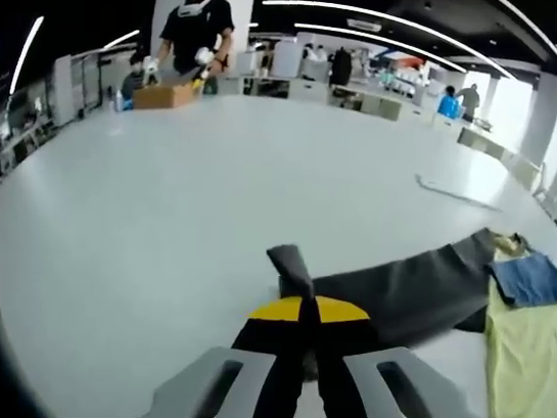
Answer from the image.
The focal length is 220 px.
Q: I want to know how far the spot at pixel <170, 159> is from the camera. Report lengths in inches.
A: Approx. 16.3 inches.
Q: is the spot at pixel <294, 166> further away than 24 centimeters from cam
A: Yep.
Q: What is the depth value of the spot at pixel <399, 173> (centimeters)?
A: Approx. 41.0 centimeters.
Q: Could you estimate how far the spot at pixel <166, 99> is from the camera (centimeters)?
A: Approx. 74.0 centimeters.
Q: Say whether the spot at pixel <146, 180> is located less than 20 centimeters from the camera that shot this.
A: Nope.
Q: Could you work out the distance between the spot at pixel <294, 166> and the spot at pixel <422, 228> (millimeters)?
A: Approx. 250 millimeters.
